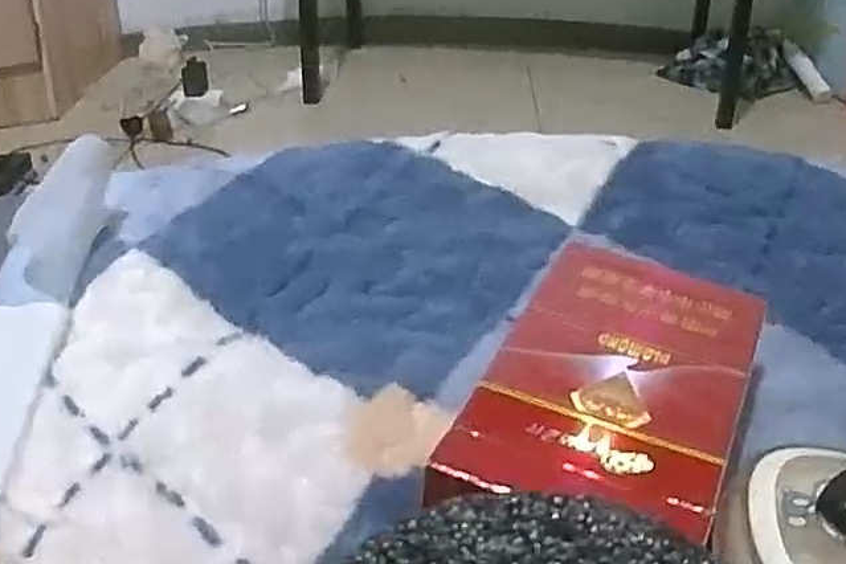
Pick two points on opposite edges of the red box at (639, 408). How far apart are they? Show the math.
Real size: about 5.5 cm
Edge pixels: (488, 368), (735, 434)
Size in pixels = sqrt((735 - 488)^2 + (434 - 368)^2) = 256 px
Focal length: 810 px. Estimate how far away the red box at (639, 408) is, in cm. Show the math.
Distance = focal length * real size / size in pixels = 810 * 5.5 / 256 = 17.4 cm
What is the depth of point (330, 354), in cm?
21.4
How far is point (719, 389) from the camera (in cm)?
18.0
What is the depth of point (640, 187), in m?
0.28
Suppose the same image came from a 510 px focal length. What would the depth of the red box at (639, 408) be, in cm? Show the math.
Distance = focal length * real size / size in pixels = 510 * 5.5 / 256 = 11.0 cm
